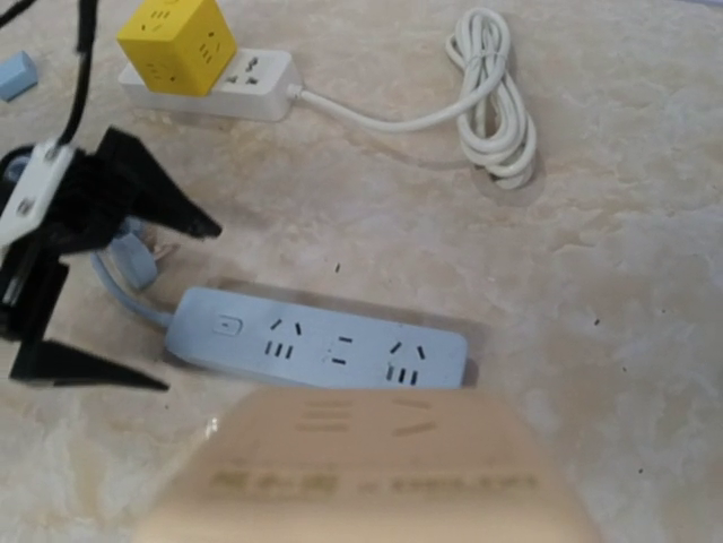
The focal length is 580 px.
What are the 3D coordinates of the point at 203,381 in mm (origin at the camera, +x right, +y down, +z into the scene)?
(-93, 67, 344)

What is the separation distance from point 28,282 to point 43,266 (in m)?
0.014

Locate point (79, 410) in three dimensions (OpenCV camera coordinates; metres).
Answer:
(-0.181, 0.091, 0.351)

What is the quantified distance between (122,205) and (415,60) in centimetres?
30.3

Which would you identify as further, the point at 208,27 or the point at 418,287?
the point at 208,27

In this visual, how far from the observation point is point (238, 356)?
0.316m

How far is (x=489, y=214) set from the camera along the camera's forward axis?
14.18 inches

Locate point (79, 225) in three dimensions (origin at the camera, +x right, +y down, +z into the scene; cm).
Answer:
(-10.4, -1.7, 20.3)

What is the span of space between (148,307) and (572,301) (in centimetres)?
27.1

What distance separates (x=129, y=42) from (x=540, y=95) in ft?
0.995

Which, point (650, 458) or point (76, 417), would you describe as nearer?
point (650, 458)

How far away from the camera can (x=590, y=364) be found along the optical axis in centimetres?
30.2

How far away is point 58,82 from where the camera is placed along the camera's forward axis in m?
0.540

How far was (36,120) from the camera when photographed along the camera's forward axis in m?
0.515

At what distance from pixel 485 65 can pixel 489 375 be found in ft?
0.697

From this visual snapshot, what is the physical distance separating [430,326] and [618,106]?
0.699 feet

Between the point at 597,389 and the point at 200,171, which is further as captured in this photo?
the point at 200,171

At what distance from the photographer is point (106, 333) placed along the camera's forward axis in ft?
1.232

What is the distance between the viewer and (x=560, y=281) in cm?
32.9

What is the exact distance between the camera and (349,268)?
1.187ft

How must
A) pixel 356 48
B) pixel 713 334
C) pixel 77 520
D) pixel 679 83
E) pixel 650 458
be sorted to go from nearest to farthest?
pixel 650 458, pixel 713 334, pixel 77 520, pixel 679 83, pixel 356 48

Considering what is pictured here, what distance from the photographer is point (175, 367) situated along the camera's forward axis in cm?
35.2

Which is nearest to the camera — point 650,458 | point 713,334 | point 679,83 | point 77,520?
point 650,458
